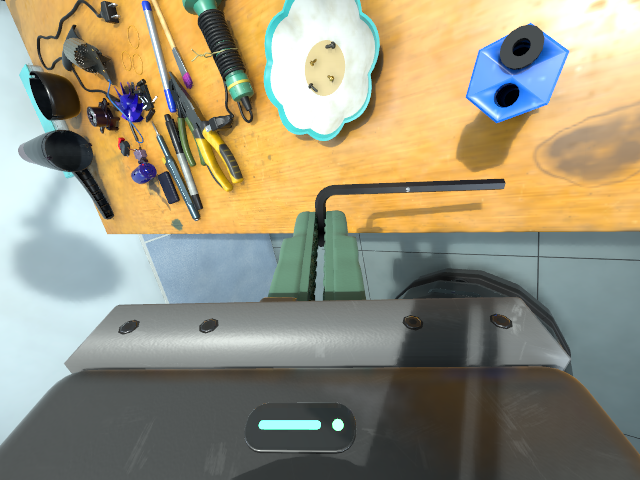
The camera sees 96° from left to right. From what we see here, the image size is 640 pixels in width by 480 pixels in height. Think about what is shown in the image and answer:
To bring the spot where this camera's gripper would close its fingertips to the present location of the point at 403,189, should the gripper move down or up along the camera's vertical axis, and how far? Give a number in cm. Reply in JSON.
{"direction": "up", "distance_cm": 1.8}

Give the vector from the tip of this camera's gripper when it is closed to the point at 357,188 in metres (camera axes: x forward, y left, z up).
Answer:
(-0.018, -0.018, 0.019)

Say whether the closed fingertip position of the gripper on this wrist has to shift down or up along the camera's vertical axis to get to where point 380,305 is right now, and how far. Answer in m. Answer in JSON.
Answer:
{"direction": "down", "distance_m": 0.025}

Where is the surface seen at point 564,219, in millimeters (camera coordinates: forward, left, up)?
(204, -174, 15)

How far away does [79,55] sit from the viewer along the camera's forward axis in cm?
45.8

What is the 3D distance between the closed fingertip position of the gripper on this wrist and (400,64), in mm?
160

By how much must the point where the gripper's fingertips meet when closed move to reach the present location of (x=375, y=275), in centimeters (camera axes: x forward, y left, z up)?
(106.8, -23.7, -16.0)

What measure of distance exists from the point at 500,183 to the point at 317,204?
91 mm

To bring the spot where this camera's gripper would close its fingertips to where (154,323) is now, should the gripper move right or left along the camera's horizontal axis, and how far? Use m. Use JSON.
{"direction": "left", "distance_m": 0.044}

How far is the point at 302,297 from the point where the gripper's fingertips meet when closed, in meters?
0.071

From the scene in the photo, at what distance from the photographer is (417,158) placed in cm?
24.6

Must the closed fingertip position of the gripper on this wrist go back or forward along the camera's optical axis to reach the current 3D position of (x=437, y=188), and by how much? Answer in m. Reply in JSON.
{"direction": "back", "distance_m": 0.019}

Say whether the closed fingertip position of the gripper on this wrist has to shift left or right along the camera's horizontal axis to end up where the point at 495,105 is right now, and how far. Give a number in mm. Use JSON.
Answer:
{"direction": "right", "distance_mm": 75}

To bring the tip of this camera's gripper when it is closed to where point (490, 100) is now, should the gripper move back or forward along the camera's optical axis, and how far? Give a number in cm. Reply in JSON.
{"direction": "back", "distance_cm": 3.9}

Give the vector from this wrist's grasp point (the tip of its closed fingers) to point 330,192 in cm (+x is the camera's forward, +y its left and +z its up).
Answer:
(-1.6, -0.4, 1.7)

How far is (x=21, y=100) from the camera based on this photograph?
2.574ft

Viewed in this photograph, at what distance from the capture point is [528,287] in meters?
0.914

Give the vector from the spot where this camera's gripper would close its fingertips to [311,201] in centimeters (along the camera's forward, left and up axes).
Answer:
(16.4, 1.1, 3.6)
